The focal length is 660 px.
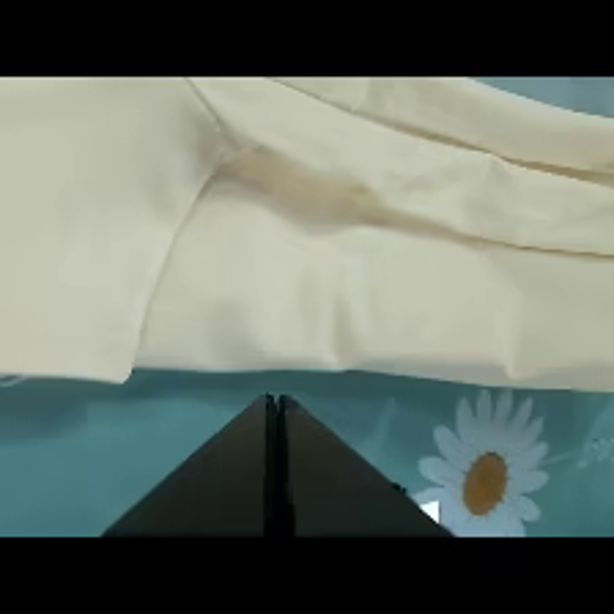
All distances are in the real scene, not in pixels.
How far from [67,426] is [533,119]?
0.304 meters

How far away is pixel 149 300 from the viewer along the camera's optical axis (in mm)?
270

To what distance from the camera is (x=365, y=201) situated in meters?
0.324

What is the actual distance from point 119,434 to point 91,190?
0.098 meters

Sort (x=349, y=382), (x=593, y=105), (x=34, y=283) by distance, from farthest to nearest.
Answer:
(x=593, y=105) → (x=349, y=382) → (x=34, y=283)

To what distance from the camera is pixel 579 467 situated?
0.441 meters

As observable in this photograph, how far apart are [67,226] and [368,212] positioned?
147 millimetres

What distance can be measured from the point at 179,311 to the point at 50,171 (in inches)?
2.95

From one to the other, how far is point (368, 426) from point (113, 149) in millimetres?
183

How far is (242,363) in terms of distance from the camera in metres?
0.293

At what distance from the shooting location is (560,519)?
43.5 cm

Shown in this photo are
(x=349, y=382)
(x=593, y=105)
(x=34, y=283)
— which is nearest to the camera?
(x=34, y=283)

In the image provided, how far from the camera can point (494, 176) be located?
1.192ft

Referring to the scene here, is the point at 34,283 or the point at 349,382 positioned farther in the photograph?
the point at 349,382

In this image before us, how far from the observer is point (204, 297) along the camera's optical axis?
283 millimetres

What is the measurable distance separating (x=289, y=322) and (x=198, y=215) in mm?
65

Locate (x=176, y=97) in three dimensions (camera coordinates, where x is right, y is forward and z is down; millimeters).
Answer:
(-45, 269, -90)

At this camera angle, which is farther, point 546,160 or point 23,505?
point 546,160

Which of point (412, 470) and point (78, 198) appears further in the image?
point (412, 470)

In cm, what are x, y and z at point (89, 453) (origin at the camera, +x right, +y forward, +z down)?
(-7.8, 26.2, 5.4)

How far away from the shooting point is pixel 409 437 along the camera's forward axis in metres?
0.355

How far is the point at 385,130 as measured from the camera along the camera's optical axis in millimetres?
327

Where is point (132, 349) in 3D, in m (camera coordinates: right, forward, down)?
(-0.062, 0.267, 0.013)
